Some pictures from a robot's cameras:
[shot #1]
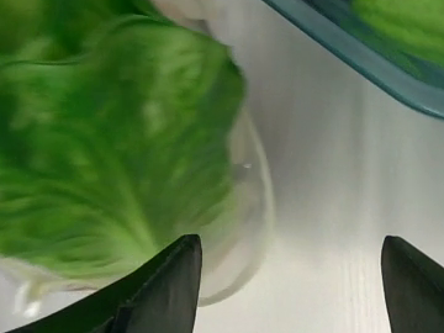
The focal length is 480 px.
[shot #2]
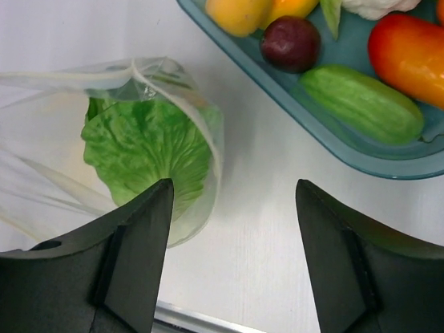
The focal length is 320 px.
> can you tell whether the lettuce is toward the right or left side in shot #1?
left
